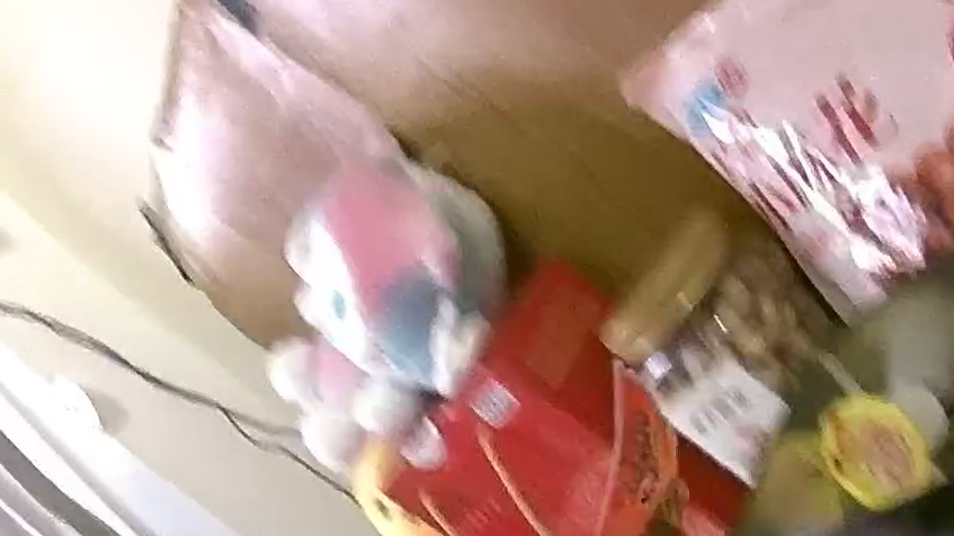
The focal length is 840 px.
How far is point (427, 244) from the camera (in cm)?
48.4
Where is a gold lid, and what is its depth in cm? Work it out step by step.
Position in the image: (695, 256)
Opposite edges: (618, 356), (723, 222)
Size in pixels = √((723 - 618)² + (356 - 222)²) = 170 px
Real size ≈ 8.4 cm
Distance = focal length × real size / size in pixels = 840 × 8.4 / 170 = 41.5 cm
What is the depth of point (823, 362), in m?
0.35
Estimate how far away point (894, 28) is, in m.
0.30
